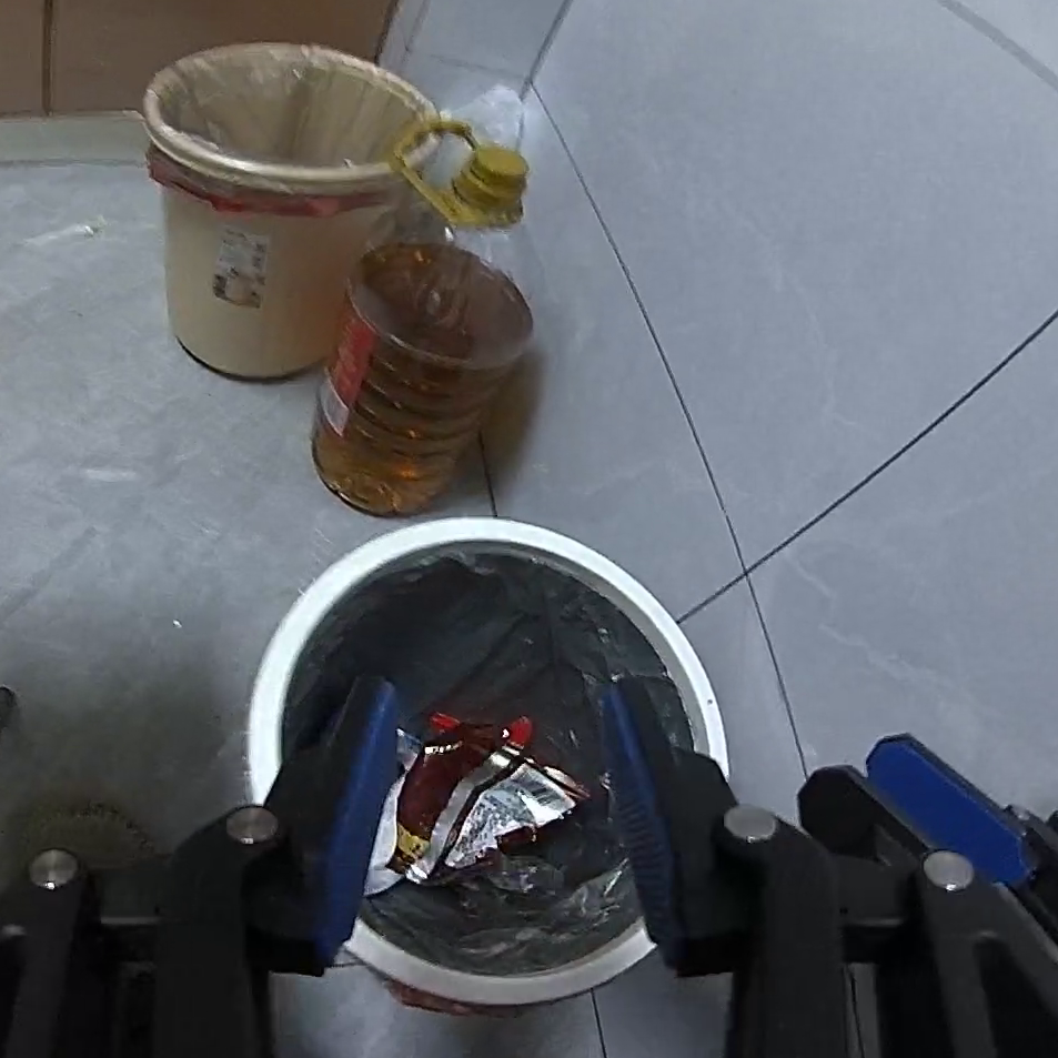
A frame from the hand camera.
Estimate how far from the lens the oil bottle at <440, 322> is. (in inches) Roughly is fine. 20 inches.
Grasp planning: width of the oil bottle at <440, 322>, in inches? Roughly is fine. 6 inches.
